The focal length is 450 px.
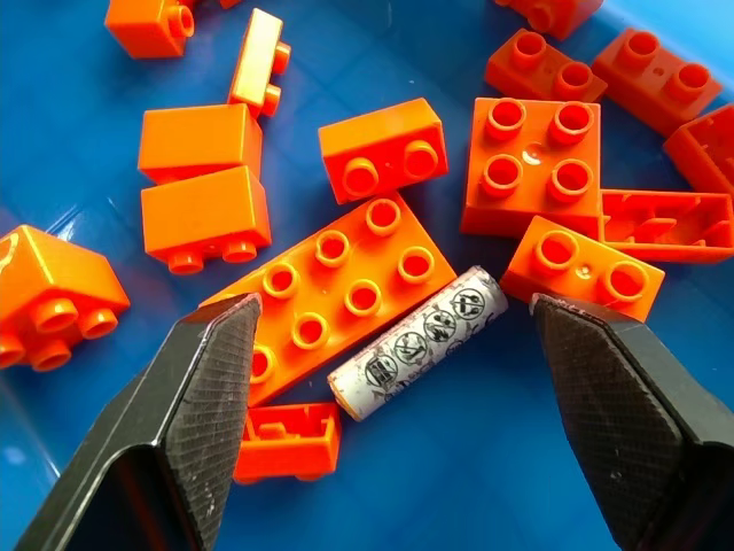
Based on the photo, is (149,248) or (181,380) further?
(149,248)

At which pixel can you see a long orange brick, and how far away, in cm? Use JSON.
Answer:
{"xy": [333, 296], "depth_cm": 11.6}

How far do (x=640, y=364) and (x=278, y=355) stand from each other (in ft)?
0.257

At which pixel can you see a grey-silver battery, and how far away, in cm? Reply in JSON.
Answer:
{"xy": [418, 342], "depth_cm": 10.8}

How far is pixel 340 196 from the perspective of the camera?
120 millimetres

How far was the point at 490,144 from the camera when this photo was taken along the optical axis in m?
0.115

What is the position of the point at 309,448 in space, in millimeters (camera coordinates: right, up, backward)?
(-12, -40, -103)

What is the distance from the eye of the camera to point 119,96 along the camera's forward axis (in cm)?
15.0

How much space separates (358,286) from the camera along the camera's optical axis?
11.4cm

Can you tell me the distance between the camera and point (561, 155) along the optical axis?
112mm

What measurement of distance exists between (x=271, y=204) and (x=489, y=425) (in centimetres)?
8.5

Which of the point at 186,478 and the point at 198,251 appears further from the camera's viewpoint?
the point at 198,251

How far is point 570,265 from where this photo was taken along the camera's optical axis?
0.335 ft

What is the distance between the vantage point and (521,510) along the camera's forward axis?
0.332 ft

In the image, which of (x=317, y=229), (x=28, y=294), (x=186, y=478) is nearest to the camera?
(x=186, y=478)

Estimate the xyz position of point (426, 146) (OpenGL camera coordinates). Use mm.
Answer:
(16, 32, -112)

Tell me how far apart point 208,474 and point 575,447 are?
65 mm

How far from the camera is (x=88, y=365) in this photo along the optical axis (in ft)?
0.406

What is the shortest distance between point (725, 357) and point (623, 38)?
0.296ft
